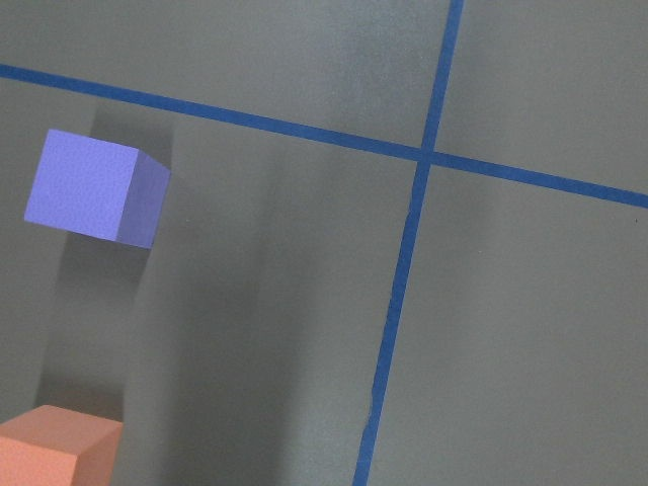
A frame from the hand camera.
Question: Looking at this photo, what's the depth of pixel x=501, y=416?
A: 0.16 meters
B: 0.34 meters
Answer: B: 0.34 meters

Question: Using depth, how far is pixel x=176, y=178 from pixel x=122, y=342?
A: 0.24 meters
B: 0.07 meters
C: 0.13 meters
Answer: C: 0.13 meters

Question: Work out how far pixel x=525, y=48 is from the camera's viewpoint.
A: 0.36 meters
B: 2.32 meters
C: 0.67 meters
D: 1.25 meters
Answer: A: 0.36 meters

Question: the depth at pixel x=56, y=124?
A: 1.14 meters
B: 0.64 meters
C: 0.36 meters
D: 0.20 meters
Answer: C: 0.36 meters

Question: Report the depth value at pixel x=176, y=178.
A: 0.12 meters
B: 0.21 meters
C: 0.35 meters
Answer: C: 0.35 meters

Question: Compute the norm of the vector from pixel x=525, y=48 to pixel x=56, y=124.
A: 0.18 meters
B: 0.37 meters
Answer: B: 0.37 meters

